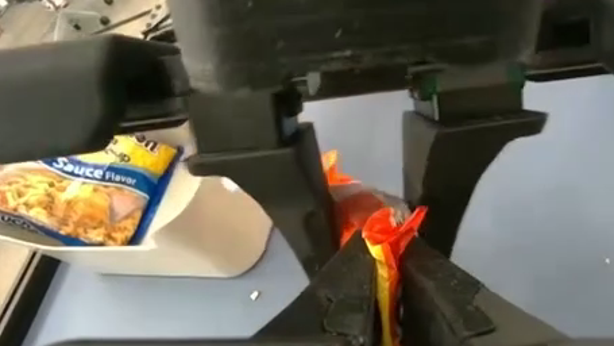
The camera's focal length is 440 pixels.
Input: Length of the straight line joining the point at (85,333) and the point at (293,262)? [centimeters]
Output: 17.5
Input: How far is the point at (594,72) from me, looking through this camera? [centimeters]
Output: 11.6
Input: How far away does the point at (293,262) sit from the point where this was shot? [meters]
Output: 0.281
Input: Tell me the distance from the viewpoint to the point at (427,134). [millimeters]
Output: 109
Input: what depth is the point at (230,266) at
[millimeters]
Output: 278
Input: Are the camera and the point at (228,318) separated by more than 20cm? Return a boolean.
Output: True
